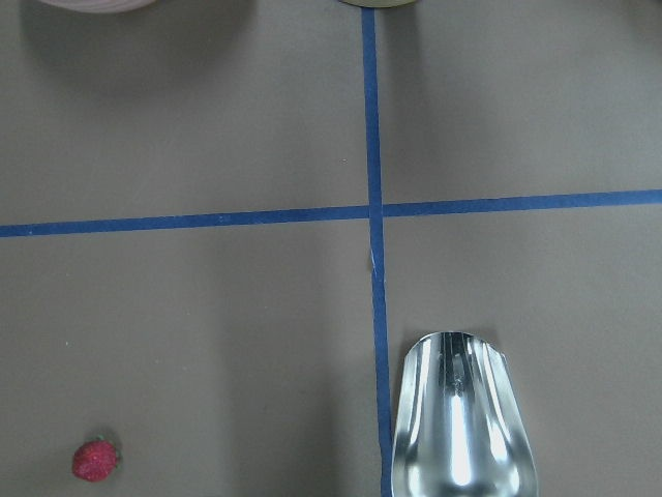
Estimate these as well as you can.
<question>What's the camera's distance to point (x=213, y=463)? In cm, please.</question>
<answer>38.1</answer>
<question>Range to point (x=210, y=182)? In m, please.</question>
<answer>0.383</answer>
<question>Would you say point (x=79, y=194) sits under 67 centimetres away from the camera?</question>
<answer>Yes</answer>
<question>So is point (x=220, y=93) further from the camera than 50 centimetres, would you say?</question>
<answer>No</answer>
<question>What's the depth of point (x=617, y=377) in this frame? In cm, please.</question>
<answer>35.0</answer>
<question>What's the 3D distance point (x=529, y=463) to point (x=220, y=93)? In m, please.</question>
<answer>0.358</answer>
